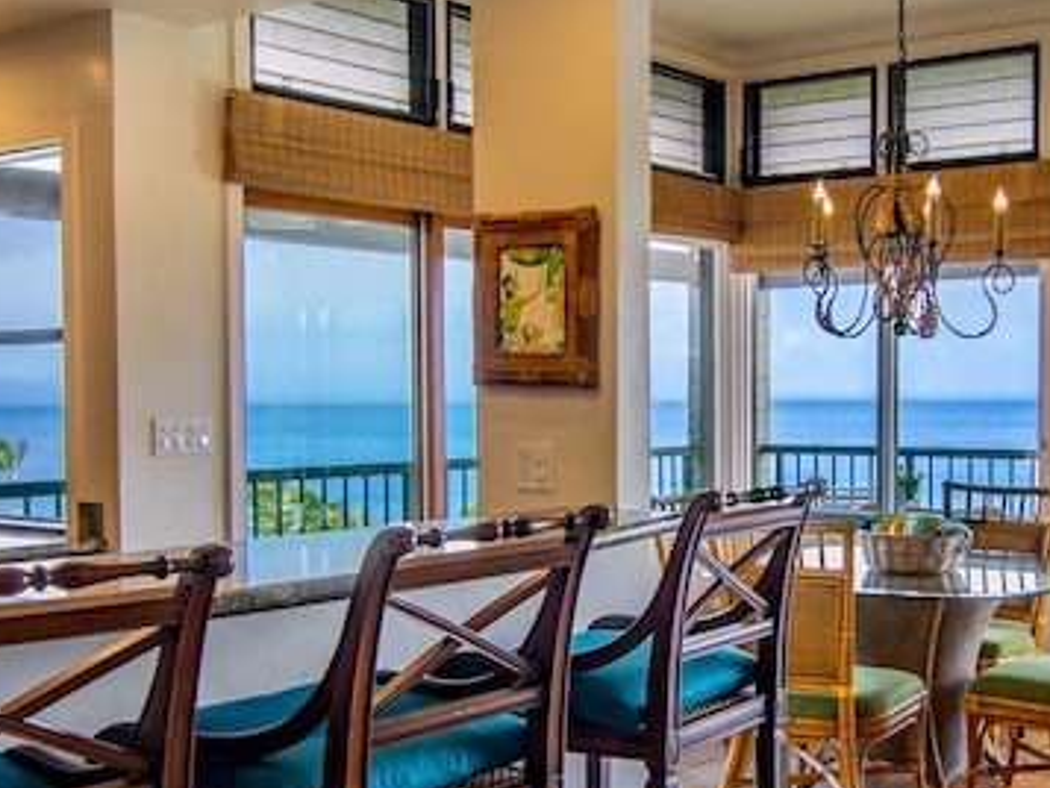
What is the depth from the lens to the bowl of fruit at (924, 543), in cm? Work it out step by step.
Edges: (864, 543), (972, 543)
Real size across the view ≈ 32.8 cm
Apparent size = 972 - 864 = 108 px
Focal length ≈ 1500 px
Depth = focal length * real size / apparent size = 1500 * 32.8 / 108 = 455.6 cm
